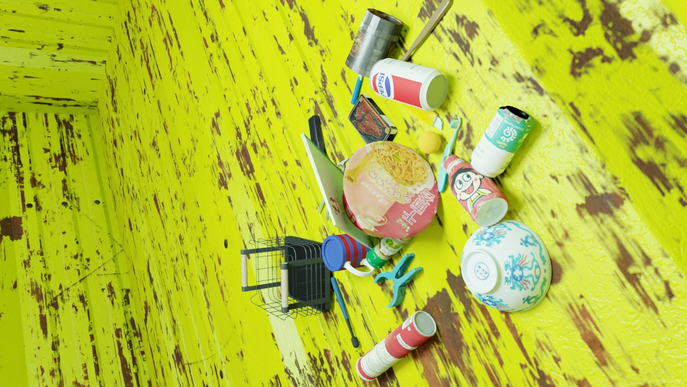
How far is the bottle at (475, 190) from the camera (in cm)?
77.9
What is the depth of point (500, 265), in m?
0.709
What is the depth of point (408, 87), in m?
0.830
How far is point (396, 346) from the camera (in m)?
0.926
